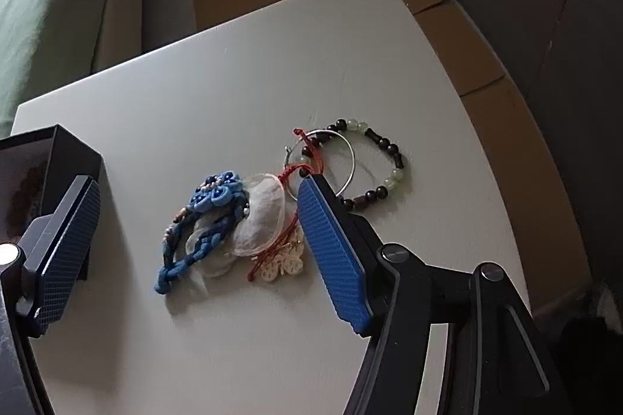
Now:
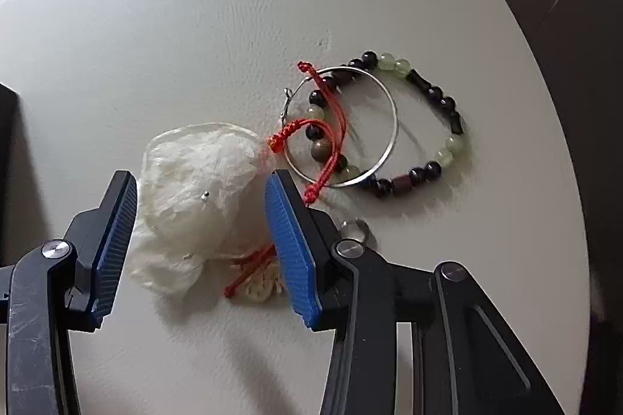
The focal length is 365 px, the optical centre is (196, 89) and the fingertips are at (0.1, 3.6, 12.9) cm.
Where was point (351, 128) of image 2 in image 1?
[328, 168]
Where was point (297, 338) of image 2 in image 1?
[294, 312]
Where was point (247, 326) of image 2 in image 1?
[262, 303]
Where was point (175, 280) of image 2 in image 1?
[215, 270]
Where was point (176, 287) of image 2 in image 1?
[214, 275]
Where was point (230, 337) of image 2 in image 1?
[250, 311]
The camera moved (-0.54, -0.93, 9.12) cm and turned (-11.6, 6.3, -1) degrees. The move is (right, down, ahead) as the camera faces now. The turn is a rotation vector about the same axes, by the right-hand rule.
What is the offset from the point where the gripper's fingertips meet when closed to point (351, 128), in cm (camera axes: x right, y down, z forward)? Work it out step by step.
Same point in image 1: (328, 168)
Lens distortion: small
With the camera's turn undone = (328, 168) rotated by (11.6, -6.3, 1) degrees = (281, 93)
Shift in x = 281 − 351 = -70 px
Pixels from centre = 281 − 196 = 85 px
Depth = (focal length × move right − pixels from centre × move ahead) / shift = (365 × (-0.54) − 85 × 9.12) / (-70) = (-197.1 − 775.2) / (-70) = -972.3 / (-70) = 13.9 cm
Right of the camera ≈ 6.3 cm
Down from the camera ≈ 1.6 cm
Offset = (right, down, depth) − fingertips = (6.3, 1.6, 13.9) − (0.1, 3.6, 12.9) = (6.2, -2.0, 1.0) cm
Between the fingers? no
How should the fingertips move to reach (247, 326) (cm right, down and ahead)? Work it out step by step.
Same point in image 1: (262, 303)
Lens distortion: large, but it has little effect on this depth
With the camera's turn undone = (262, 303) rotated by (11.6, -6.3, 1) degrees = (214, 212)
Shift in y = 212 − 326 = -114 px
Pixels from centre = 212 − 89 = 123 px
Depth = (focal length × move down − pixels from centre × move ahead) / shift = (365 × (-0.93) − 123 × 9.12) / (-114) = (-339.45 − 1121.76) / (-114) = -1461.21 / (-114) = 12.8 cm
Right of the camera ≈ 2.1 cm
Down from the camera ≈ 10.0 cm
Offset = (right, down, depth) − fingertips = (2.1, 10.0, 12.8) − (0.1, 3.6, 12.9) = (2.0, 6.4, -0.1) cm
Between the fingers? no
